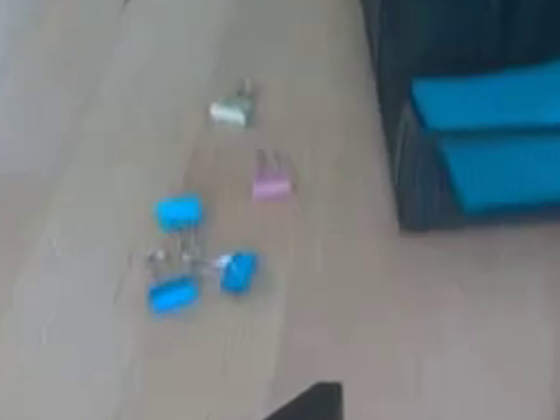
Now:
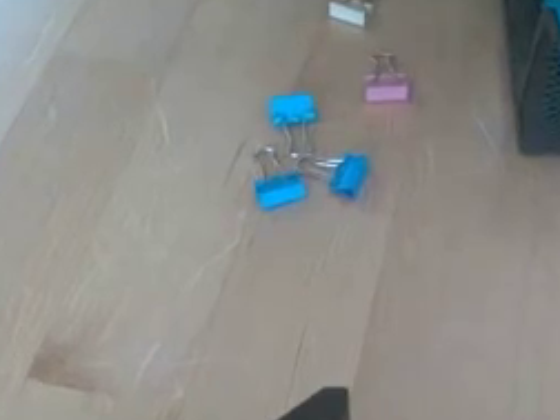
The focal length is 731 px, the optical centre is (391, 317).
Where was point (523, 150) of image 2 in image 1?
[404, 230]
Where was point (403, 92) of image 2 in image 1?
[287, 186]
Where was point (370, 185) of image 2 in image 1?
[260, 280]
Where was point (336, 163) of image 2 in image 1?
[226, 261]
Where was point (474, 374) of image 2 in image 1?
out of view
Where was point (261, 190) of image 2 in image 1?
[153, 294]
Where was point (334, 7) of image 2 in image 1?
[215, 108]
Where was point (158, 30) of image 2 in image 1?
[43, 142]
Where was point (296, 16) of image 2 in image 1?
[179, 119]
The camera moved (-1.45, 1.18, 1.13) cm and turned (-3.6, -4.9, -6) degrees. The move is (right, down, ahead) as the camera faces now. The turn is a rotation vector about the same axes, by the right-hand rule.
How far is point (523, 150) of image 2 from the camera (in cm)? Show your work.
Match in image 1: (404, 230)
Lens distortion: small
Corrected for the turn = (404, 230) rotated by (3.6, 4.9, 6) degrees = (479, 188)
Disparity in x = 479 − 523 = -44 px
Pixels from centre = 479 − 391 = 88 px
Depth = (focal length × move right − pixels from centre × move ahead) / disparity = (731 × (-1.45) − 88 × 1.13) / (-44) = (-1059.95 − 99.44) / (-44) = -1159.39 / (-44) = 26.3 cm
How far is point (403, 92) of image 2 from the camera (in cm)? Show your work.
Match in image 1: (287, 186)
Lens distortion: small
Corrected for the turn = (287, 186) rotated by (3.6, 4.9, 6) degrees = (366, 132)
Disparity in y = 132 − 92 = 40 px
Pixels from centre = 132 − 317 = -185 px
Depth = (focal length × move down − pixels from centre × move ahead) / disparity = (731 × 1.18 − (-185) × 1.13) / 40 = (862.58 − (-209.05)) / 40 = 1071.63 / 40 = 26.8 cm
